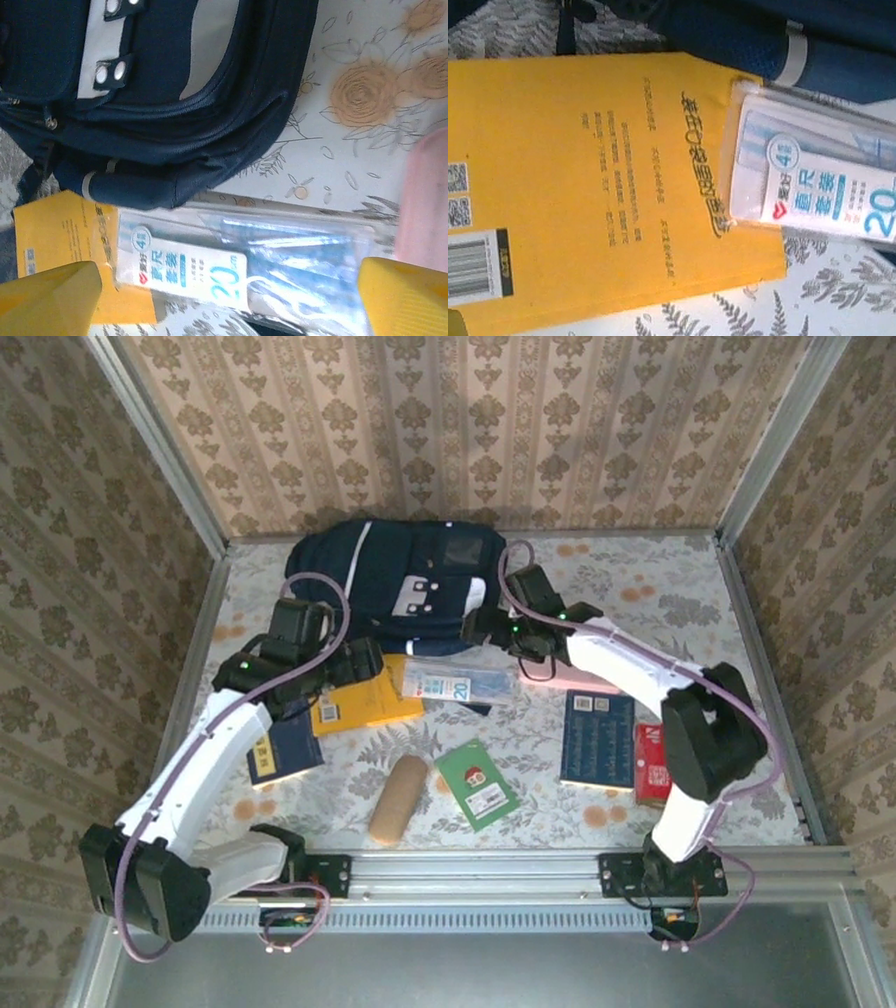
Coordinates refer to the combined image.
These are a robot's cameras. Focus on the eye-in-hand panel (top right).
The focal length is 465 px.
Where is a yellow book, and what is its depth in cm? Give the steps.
Location: (566, 193)
Opposite edges: (571, 57), (591, 316)
Apparent size = √((591 − 571)² + (316 − 57)²) = 260 px
Real size ≈ 14.1 cm
Depth = focal length × real size ÷ apparent size = 465 × 14.1 ÷ 260 = 25.2 cm
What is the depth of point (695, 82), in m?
0.28
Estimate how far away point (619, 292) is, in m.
0.25
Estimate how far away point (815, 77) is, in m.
0.25
